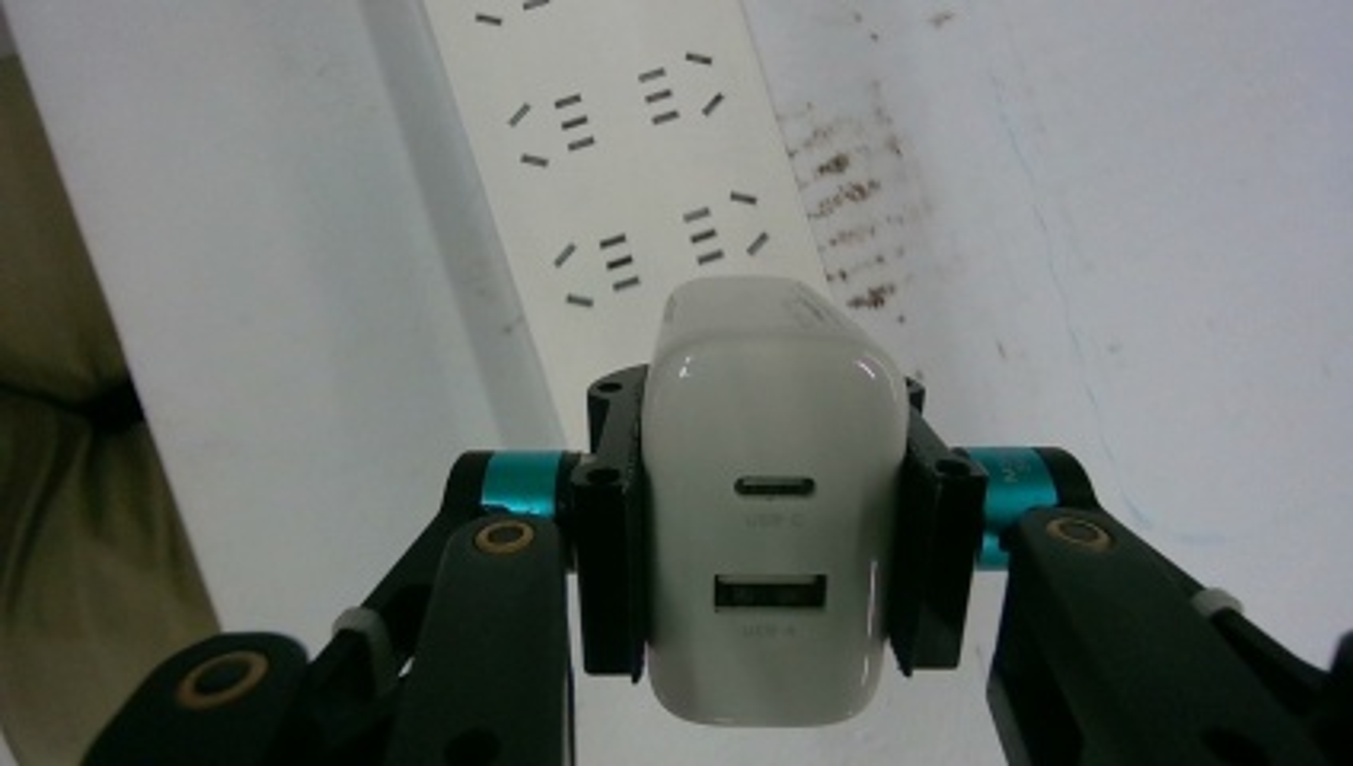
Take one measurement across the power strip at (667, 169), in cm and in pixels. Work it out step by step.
True size ~ 8.5 cm
Endpoints: (494, 225), (777, 134)
Size in the image = sqrt((777 - 494)**2 + (225 - 134)**2) = 297 px
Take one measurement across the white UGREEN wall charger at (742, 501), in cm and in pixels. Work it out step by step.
True size ~ 2.9 cm
Endpoints: (652, 501), (895, 501)
Size in the image = 895 - 652 = 243 px
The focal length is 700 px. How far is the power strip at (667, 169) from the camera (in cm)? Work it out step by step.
Depth = focal length * true size / size in the image = 700 * 8.5 / 297 = 20.0 cm
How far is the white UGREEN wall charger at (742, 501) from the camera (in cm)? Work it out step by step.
Depth = focal length * true size / size in the image = 700 * 2.9 / 243 = 8.4 cm
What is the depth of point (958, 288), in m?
0.230
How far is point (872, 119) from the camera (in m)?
0.228
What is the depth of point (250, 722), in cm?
5.0
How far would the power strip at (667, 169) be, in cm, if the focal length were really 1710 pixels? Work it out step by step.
Depth = focal length * true size / size in the image = 1710 * 8.5 / 297 = 48.9 cm
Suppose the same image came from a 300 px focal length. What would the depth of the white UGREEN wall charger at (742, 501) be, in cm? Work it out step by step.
Depth = focal length * true size / size in the image = 300 * 2.9 / 243 = 3.6 cm
